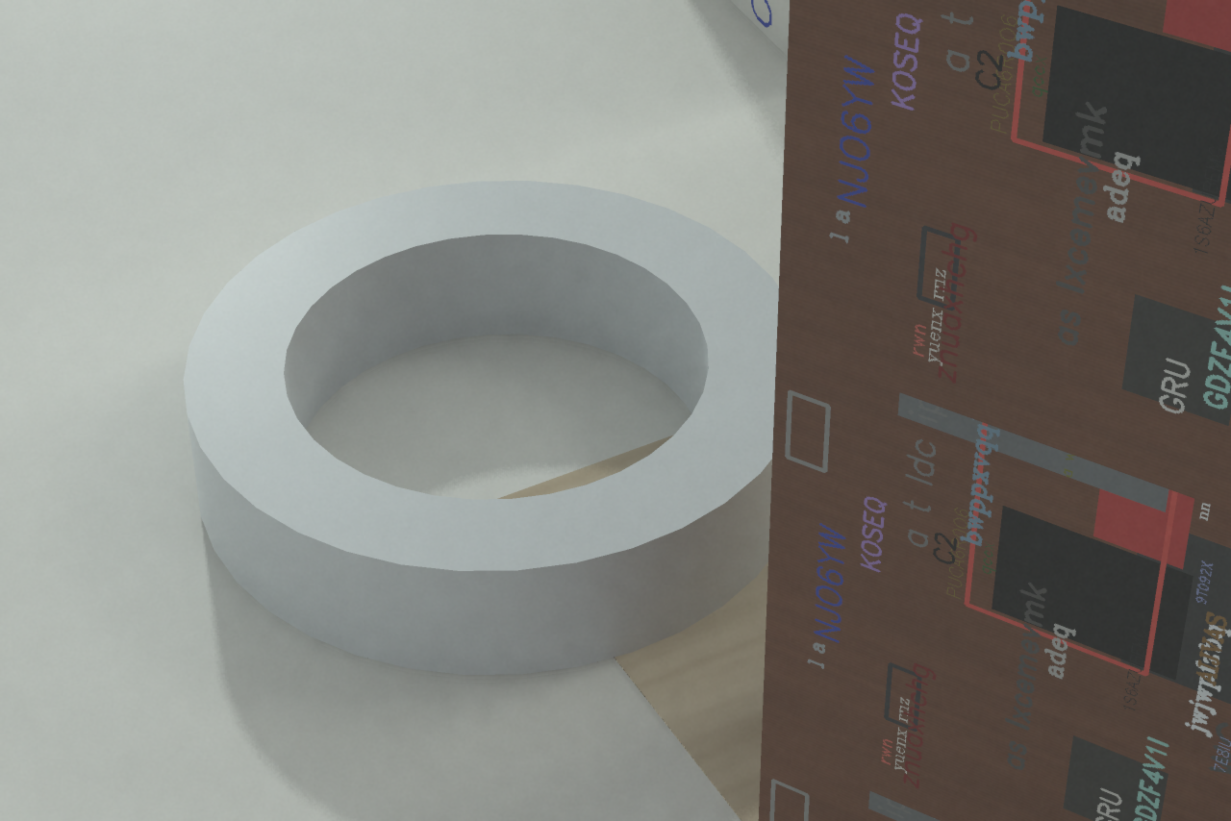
The camera is separated from point x=1057, y=514 by 369 mm.
By my estimate, point x=464, y=532 is 467 mm from the camera.
By my estimate, point x=1065, y=300 is 348 mm from the camera.
In camera coordinates, point x=105, y=534 has a depth of 503 mm.
Point x=1157, y=597 has a depth from the camera of 368 mm.
Measured from the camera, point x=222, y=307 is 514 mm away.
The camera is separated from point x=756, y=631 by 482 mm.
